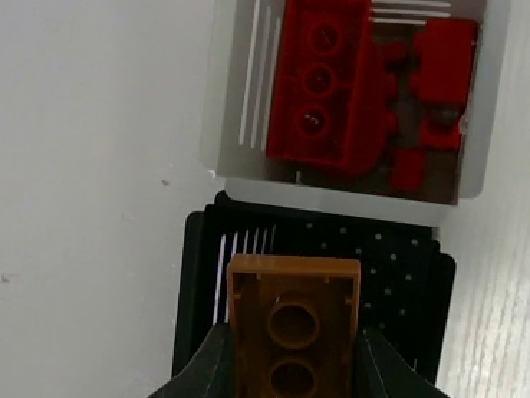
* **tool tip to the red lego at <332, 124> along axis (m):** 0.10
